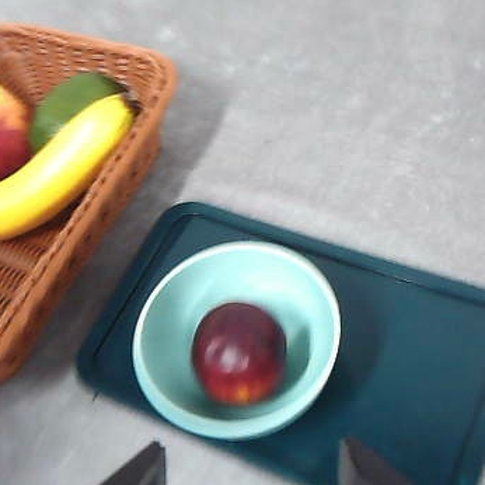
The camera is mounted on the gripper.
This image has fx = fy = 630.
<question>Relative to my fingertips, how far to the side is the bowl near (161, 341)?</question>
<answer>The horizontal offset in the image from the tool tip to the bowl near (161, 341) is 5.4 centimetres left.</answer>
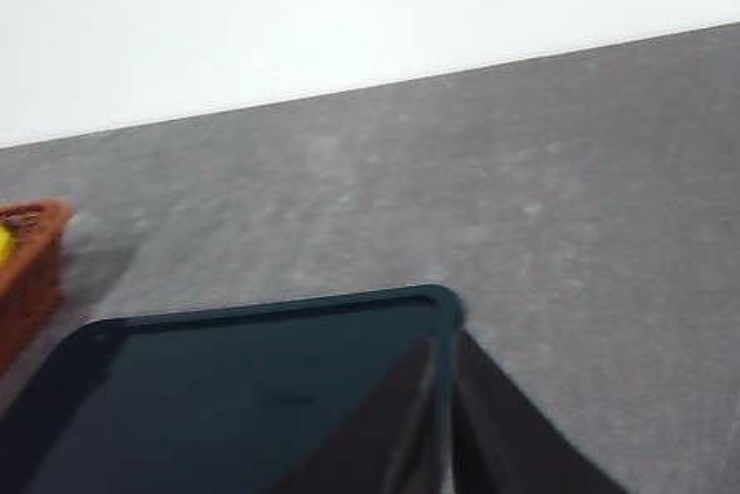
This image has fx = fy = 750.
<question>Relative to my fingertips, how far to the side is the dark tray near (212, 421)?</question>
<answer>The horizontal offset in the image from the tool tip to the dark tray near (212, 421) is 12.2 centimetres left.</answer>
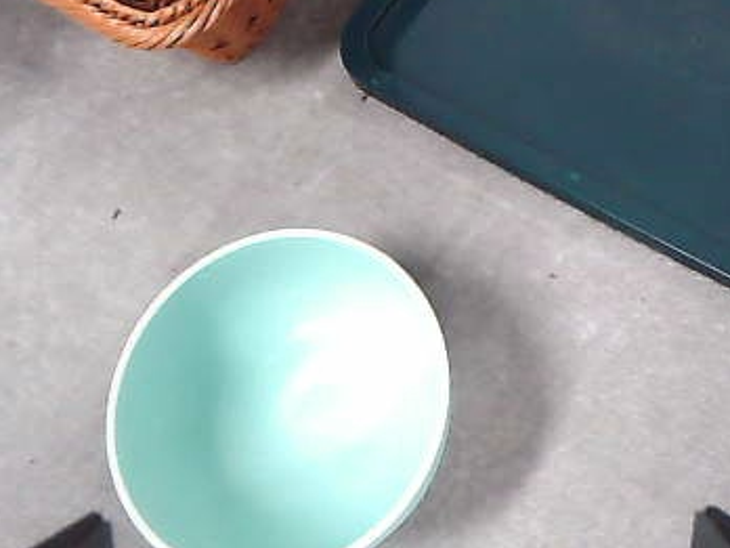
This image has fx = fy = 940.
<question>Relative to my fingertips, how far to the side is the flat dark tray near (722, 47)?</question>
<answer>The horizontal offset in the image from the tool tip to the flat dark tray near (722, 47) is 12.4 centimetres right.</answer>
